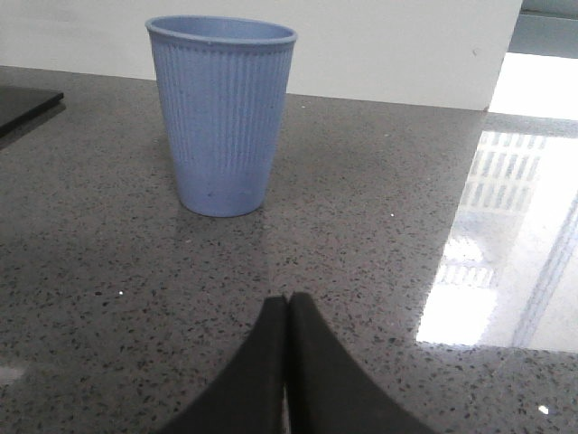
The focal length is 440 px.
What's the z-distance of pixel [19, 17] from the camera? Answer in inches. Digits only.
20.3
Which one's nearer, pixel [399, 14] or pixel [441, 338]?
pixel [441, 338]
Tell me the distance from the viewpoint to pixel [77, 375]. Answer in inches. Digits only.
6.7
Say the depth of pixel [253, 303]. Answer in inches. Digits only.
8.4
Pixel [312, 293] — depth? Answer in inches. Digits only.
8.9
Checking: how far is pixel [253, 303] from pixel [19, 17]? Answer in inches. Digits only.
19.6
Give me the depth of pixel [315, 301]. Answer in inches. Digits only.
8.7
